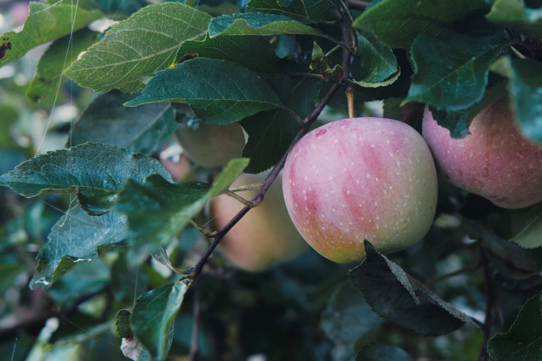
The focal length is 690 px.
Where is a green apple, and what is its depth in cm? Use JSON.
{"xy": [256, 228], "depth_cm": 44.9}
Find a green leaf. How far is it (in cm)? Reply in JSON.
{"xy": [211, 91], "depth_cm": 30.8}
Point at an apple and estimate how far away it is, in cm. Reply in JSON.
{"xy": [500, 159], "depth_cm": 30.8}
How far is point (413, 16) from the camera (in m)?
0.281
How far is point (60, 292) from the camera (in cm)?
53.3
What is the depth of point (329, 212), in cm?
30.1
